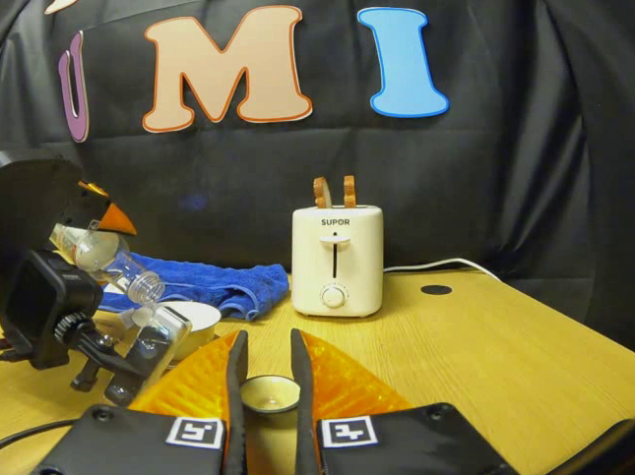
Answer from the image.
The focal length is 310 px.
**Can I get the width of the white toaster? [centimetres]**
12.8cm.

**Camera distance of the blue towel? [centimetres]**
43.4cm.

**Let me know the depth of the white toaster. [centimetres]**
40.2cm.

